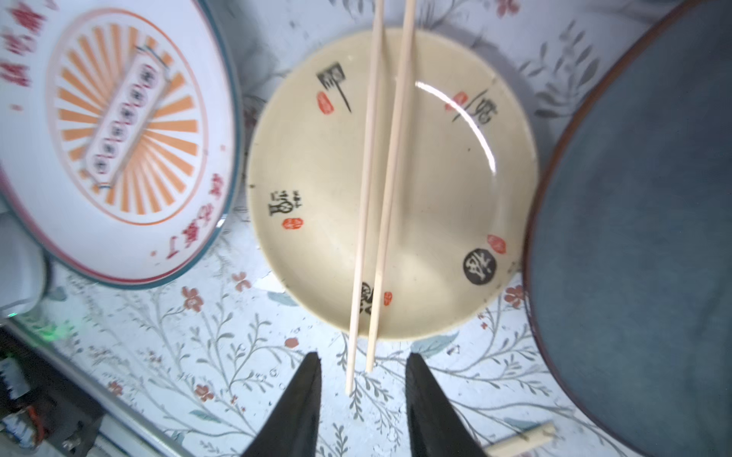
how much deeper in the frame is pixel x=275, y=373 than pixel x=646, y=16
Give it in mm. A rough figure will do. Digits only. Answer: 78
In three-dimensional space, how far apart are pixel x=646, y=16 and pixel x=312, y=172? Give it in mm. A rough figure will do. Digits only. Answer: 171
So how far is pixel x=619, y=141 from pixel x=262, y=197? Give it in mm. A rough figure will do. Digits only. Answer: 175
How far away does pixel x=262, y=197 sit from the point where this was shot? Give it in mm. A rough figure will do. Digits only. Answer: 151
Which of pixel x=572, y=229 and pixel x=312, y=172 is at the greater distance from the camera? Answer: pixel x=312, y=172
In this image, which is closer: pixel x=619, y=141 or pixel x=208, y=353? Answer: pixel x=619, y=141
